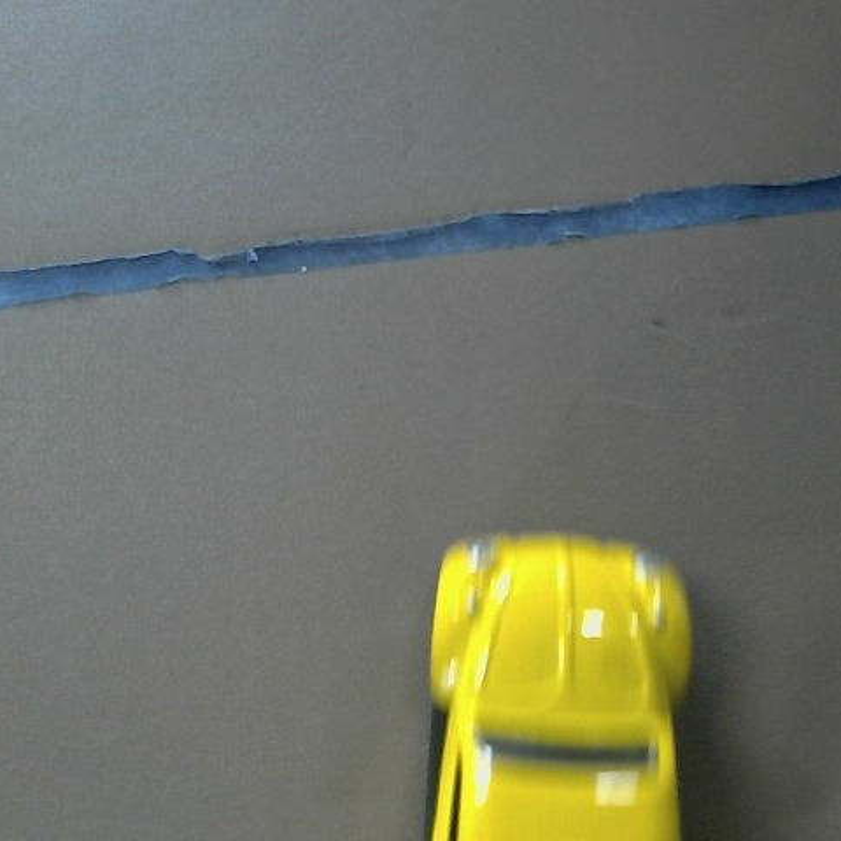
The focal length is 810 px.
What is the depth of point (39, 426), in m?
0.18
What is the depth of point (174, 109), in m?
0.20
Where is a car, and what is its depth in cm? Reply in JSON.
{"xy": [559, 647], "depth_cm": 13.9}
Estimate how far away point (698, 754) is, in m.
0.16
